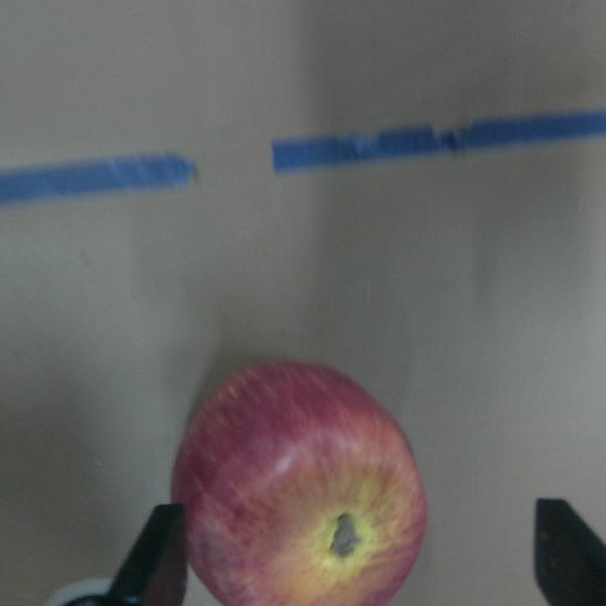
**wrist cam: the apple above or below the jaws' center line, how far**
Up: 4mm

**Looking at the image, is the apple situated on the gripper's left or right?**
Left

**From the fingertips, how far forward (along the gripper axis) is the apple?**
10mm

